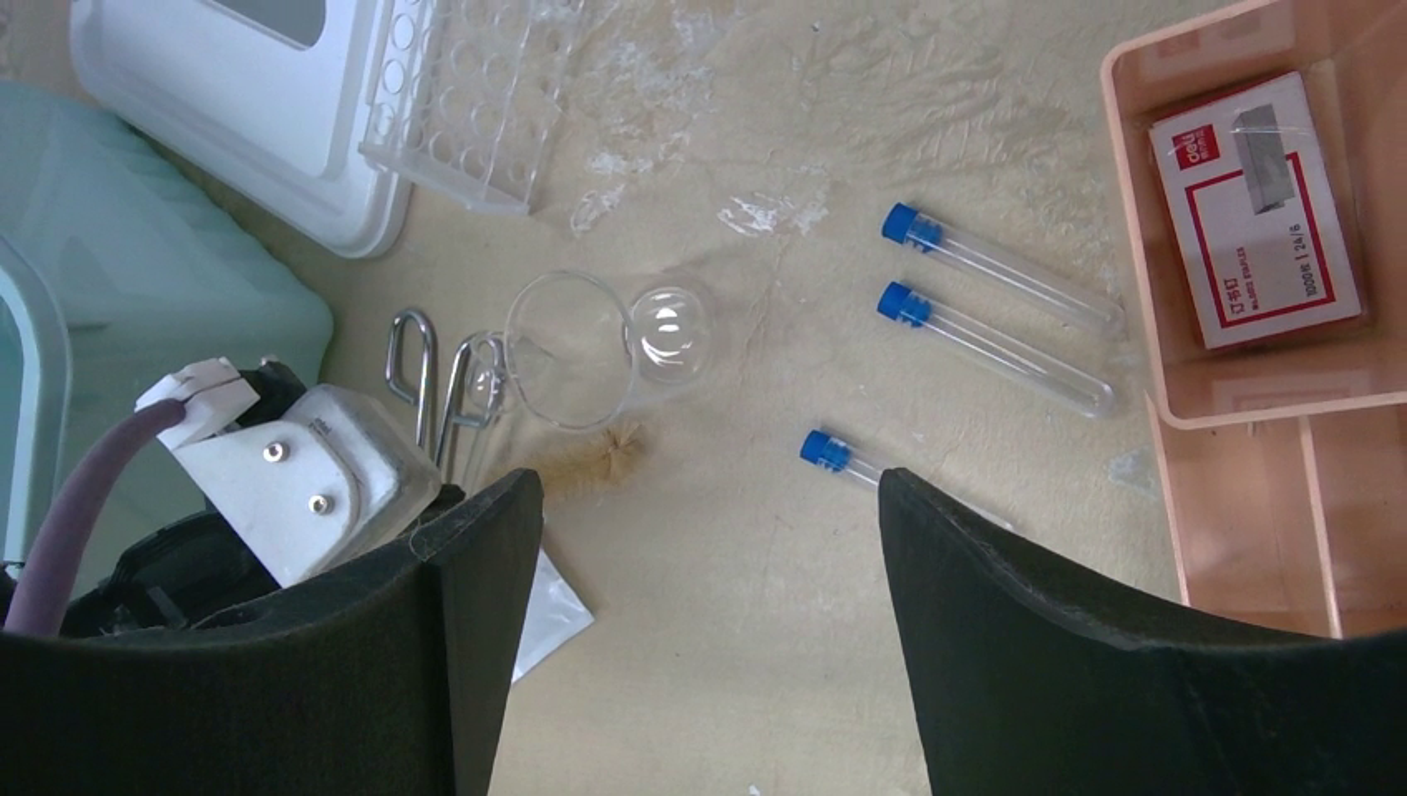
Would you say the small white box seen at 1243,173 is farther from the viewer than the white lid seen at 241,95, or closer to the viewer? closer
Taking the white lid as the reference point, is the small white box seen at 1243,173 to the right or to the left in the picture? right
